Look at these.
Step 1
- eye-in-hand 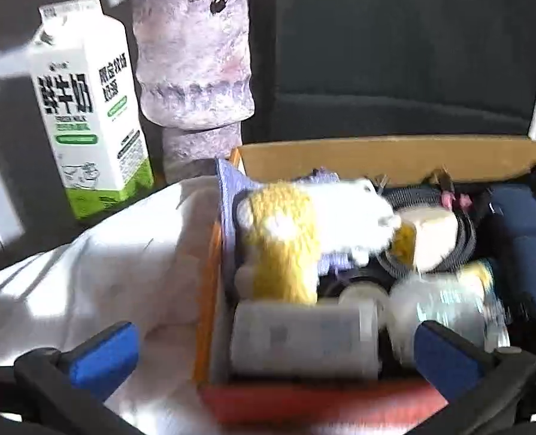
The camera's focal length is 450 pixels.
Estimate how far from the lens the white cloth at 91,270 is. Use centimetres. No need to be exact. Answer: 30 centimeters
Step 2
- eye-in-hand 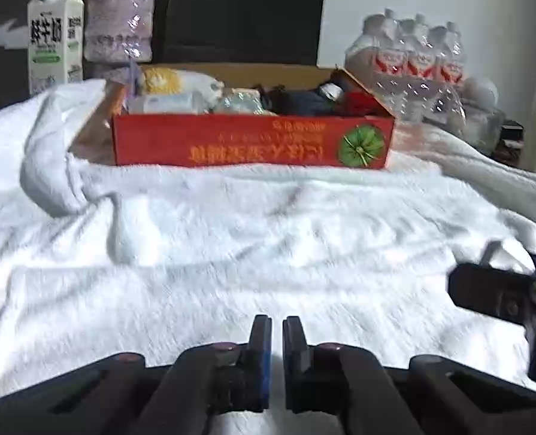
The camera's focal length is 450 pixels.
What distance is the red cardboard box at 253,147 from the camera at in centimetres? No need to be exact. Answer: 50 centimeters
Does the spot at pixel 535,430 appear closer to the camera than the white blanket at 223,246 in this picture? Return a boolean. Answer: True
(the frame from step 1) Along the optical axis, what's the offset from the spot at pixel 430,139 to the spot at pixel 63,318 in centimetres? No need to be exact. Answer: -8 centimeters
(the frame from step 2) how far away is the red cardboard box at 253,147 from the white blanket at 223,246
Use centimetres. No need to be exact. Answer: 17 centimeters
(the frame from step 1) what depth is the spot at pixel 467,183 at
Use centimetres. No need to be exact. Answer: 38 centimeters
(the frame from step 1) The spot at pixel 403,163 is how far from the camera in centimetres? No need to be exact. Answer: 38 centimeters
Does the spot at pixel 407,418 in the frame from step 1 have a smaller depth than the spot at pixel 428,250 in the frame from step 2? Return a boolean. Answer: True
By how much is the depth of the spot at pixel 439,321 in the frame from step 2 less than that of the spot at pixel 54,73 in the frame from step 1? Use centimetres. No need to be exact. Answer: 6 centimeters
